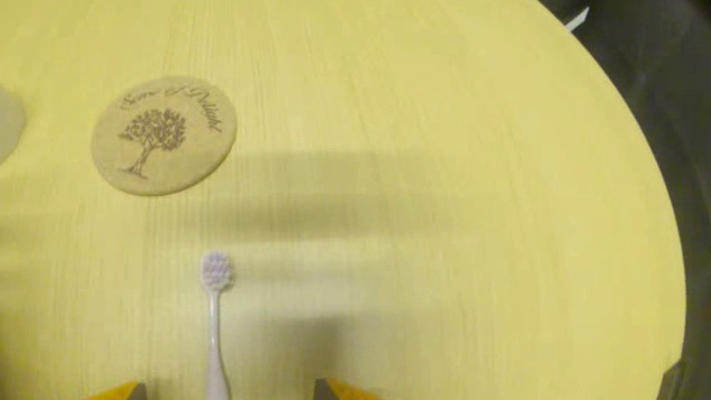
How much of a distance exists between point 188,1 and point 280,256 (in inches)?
19.80

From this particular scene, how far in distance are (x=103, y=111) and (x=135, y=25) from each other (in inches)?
8.36

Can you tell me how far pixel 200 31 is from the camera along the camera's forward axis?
1.462ft

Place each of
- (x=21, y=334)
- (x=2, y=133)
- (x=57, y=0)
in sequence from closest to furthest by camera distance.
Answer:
(x=21, y=334)
(x=2, y=133)
(x=57, y=0)

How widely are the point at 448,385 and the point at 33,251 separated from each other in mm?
489

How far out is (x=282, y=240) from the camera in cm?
34.6

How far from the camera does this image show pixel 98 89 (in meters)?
0.37

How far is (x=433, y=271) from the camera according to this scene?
37.0 centimetres

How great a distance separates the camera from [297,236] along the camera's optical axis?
351mm

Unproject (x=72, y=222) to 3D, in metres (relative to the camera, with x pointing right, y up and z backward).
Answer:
(-0.301, -0.022, -0.300)

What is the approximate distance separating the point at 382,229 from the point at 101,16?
0.60m

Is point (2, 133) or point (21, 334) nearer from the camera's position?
point (21, 334)

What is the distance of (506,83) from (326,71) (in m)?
0.30

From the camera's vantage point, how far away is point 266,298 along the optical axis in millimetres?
320

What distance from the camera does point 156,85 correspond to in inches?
15.28

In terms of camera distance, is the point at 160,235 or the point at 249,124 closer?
the point at 160,235

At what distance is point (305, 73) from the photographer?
1.446 feet

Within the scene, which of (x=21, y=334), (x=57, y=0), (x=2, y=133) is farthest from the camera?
(x=57, y=0)

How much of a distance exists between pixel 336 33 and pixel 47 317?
0.57m

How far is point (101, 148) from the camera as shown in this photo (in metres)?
0.34

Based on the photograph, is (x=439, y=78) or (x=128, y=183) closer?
(x=128, y=183)

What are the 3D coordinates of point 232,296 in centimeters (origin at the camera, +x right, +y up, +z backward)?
(-11.3, -10.4, -31.3)

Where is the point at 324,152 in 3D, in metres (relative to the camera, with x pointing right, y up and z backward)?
(-0.032, 0.059, -0.397)
